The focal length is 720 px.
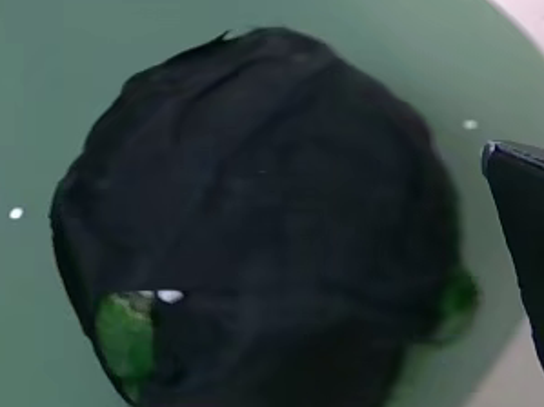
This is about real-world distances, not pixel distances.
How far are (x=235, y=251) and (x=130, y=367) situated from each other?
0.066 ft

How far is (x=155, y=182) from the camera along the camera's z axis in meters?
0.100

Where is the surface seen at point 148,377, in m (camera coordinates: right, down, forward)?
(-0.016, 0.022, 0.092)

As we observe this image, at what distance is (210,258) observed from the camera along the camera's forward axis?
0.094m

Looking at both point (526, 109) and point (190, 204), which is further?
point (526, 109)

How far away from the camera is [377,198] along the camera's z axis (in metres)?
0.102

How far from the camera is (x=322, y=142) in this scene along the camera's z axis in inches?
4.00

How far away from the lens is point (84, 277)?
9.8 cm

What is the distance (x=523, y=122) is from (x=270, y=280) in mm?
83

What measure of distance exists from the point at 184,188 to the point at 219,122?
0.037 ft

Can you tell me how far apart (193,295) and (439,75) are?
91mm

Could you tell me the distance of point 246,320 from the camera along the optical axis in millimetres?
93

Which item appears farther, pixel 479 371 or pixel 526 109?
pixel 526 109

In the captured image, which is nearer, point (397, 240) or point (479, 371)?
point (397, 240)

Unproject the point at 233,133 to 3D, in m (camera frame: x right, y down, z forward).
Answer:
(-0.005, -0.010, 0.101)

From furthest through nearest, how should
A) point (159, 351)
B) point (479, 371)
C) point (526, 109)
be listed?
point (526, 109) → point (479, 371) → point (159, 351)

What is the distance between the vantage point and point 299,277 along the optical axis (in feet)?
0.314

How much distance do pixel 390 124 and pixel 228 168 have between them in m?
0.025

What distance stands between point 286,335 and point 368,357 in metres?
0.013

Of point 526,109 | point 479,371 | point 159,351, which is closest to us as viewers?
point 159,351

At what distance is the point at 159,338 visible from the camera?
92 mm

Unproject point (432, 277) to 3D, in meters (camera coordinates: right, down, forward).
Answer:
(0.022, 0.010, 0.105)

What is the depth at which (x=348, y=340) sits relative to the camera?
0.322 feet
